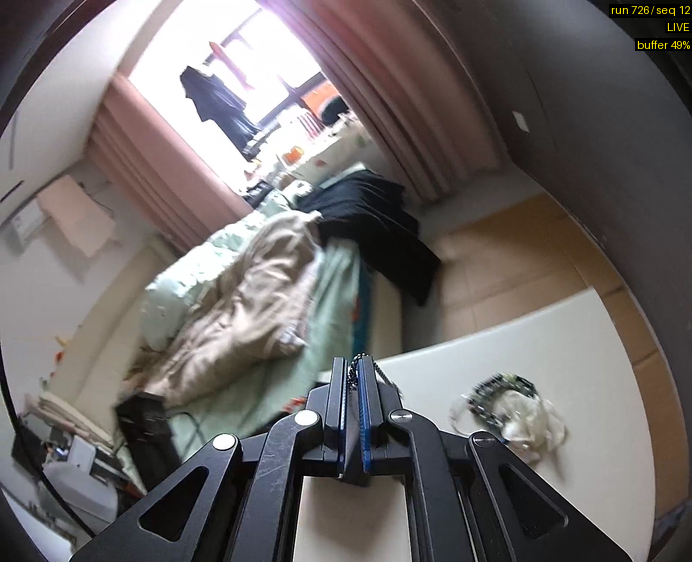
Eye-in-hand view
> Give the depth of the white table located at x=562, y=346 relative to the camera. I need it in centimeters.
22.2 centimeters.
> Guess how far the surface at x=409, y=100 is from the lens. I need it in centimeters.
109.9 centimeters.
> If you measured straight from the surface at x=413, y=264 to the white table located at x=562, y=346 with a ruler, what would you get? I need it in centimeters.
80.9 centimeters.
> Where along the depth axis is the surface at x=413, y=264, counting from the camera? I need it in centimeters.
101.0 centimeters.
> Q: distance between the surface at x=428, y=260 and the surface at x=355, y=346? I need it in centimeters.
60.4 centimeters.
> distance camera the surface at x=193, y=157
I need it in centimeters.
146.8 centimeters.
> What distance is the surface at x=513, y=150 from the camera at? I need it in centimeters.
111.0 centimeters.
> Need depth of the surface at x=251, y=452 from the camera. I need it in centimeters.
6.7 centimeters.
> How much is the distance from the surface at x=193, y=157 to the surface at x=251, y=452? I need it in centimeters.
205.7 centimeters.
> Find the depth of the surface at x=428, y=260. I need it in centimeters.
106.7 centimeters.
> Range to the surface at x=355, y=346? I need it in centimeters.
63.0 centimeters.
